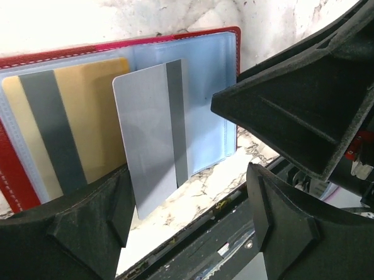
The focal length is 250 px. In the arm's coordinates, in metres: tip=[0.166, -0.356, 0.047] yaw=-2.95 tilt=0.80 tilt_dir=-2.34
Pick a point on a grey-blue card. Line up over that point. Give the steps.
Grey-blue card: at (148, 141)
Spot straight below the gripper: (177, 158)
Offset right in the image ≈ -0.021 m
Offset up in the image ≈ 0.021 m
Image right, in the arm's axes = (cos(yaw), sin(yaw)) = (cos(-2.95), sin(-2.95)) = (-0.982, -0.190)
Image up, in the arm's axes = (-sin(yaw), cos(yaw)) = (0.190, -0.982)
Move = offset right · image right + offset up · image up = -0.021 · (-0.982, -0.190) + 0.021 · (0.190, -0.982) = (0.025, -0.017) m
Target = tip + move = (0.166, -0.356) + (0.025, -0.017) = (0.191, -0.373) m
Length of the move = √(0.025² + (-0.017)²) = 0.030 m
Lined up already (within 0.02 m)? 0.030 ≥ 0.02, so no
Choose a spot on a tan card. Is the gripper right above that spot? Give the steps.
Tan card: at (81, 116)
Spot straight below the gripper: (177, 158)
Offset right in the image ≈ -0.047 m
Offset up in the image ≈ 0.037 m
Image right, in the arm's axes = (cos(yaw), sin(yaw)) = (cos(-2.95), sin(-2.95)) = (-0.982, -0.190)
Image up, in the arm's axes = (-sin(yaw), cos(yaw)) = (0.190, -0.982)
Move = offset right · image right + offset up · image up = -0.047 · (-0.982, -0.190) + 0.037 · (0.190, -0.982) = (0.053, -0.027) m
Target = tip + move = (0.166, -0.356) + (0.053, -0.027) = (0.219, -0.383) m
Length of the move = √(0.053² + (-0.027)²) = 0.059 m
Lined up (within 0.02 m)? 0.059 ≥ 0.02, so no
